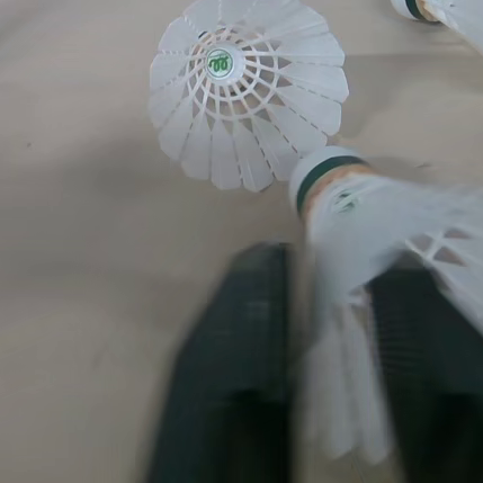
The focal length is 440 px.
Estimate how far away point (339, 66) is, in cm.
15.8
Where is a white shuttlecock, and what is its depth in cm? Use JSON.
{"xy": [248, 82], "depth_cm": 15.8}
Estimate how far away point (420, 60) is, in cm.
18.5
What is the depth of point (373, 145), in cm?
16.9
